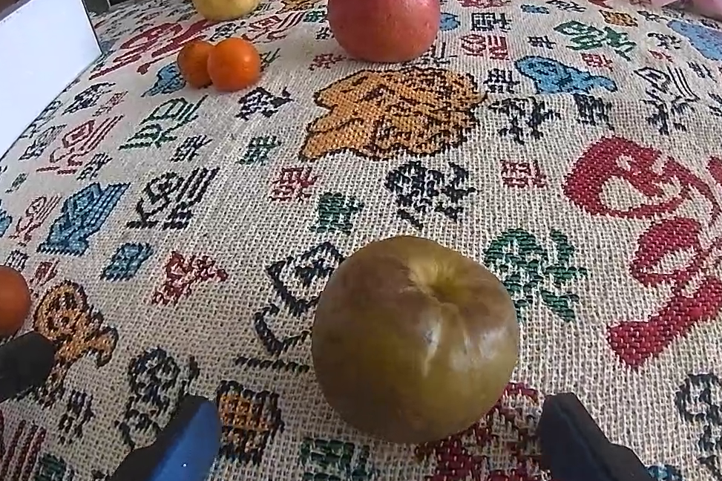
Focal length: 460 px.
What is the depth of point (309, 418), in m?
0.120
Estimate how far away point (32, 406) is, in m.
0.128
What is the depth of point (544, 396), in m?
0.117
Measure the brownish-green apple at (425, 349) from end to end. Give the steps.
Actual span ≈ 4.5 cm
Edge pixels: (320, 296), (503, 388)
Span in pixels = √((503 − 320)² + (388 − 296)²) = 205 px
